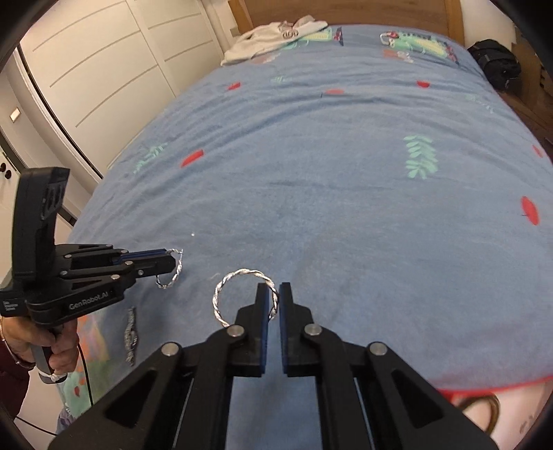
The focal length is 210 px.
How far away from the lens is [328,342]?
0.219 ft

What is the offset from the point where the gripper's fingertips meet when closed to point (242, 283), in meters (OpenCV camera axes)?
(-0.028, 0.008, 0.056)

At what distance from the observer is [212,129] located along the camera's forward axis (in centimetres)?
37.6

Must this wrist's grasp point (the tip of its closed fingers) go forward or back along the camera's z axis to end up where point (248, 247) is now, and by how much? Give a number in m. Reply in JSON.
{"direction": "forward", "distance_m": 0.075}

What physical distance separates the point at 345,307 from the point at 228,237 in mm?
133

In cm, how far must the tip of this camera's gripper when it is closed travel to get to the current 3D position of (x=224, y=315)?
7.2

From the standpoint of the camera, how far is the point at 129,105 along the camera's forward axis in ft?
2.60

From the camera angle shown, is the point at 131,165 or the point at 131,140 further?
the point at 131,140

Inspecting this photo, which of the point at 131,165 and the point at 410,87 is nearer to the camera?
the point at 410,87

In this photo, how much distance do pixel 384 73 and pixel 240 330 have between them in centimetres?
62.0

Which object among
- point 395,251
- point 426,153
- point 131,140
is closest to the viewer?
point 395,251

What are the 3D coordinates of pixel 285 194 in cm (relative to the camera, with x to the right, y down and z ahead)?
(1.3, -4.2, 22.8)

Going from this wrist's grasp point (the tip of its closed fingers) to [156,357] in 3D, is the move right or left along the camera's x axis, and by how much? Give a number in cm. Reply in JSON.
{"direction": "left", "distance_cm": 4.0}

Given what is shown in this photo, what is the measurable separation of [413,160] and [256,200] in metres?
0.20

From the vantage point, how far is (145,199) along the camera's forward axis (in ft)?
1.04

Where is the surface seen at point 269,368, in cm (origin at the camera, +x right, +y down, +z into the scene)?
(-0.3, 10.4, 14.0)

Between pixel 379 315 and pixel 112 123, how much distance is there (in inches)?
49.68

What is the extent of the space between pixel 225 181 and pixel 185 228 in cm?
8.2

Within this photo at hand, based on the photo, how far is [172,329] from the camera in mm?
181

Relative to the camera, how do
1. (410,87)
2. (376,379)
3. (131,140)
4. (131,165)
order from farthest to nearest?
1. (131,140)
2. (131,165)
3. (410,87)
4. (376,379)

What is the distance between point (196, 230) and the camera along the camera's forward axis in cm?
23.9

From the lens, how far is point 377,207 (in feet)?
0.62

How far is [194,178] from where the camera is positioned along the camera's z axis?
0.984ft

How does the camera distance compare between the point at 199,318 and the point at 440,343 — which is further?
the point at 199,318

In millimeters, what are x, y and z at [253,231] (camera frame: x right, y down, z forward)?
(-20, -2, 213)

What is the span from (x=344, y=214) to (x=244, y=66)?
894 millimetres

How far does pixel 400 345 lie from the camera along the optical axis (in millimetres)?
121
